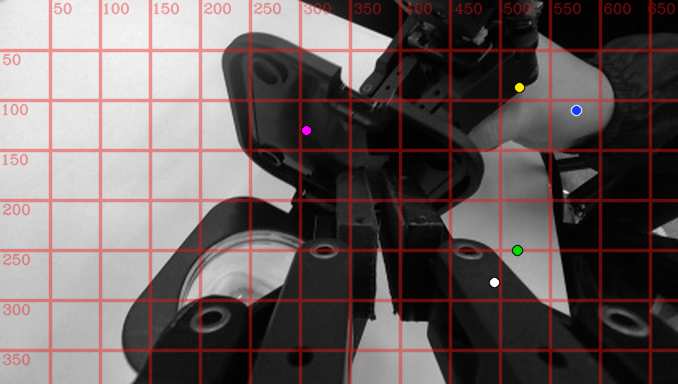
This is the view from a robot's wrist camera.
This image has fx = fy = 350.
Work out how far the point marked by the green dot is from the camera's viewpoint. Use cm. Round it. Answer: 28cm.
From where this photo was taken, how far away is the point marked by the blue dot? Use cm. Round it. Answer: 20cm.
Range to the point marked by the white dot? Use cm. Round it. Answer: 6cm.
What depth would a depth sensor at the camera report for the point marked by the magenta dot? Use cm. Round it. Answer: 10cm.
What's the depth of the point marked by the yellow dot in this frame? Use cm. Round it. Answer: 17cm.
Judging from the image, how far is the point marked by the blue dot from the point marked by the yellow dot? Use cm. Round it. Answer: 6cm.
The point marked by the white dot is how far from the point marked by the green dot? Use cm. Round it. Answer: 25cm.
